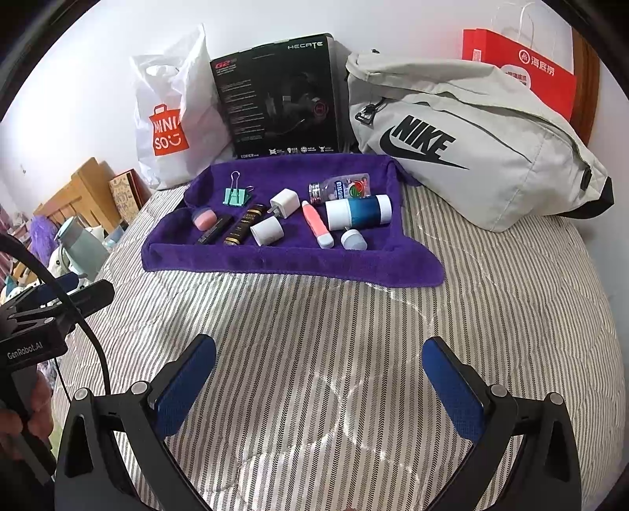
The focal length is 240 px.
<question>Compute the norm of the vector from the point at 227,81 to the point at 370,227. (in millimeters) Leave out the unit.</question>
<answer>362</answer>
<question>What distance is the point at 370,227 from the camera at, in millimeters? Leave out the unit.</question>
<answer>288</answer>
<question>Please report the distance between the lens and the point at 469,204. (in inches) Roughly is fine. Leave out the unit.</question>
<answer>10</answer>
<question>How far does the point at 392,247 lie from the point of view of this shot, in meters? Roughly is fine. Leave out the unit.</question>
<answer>0.22</answer>
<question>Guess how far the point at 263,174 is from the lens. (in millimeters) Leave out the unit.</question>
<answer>386</answer>
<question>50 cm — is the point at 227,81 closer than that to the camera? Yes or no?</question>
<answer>yes</answer>
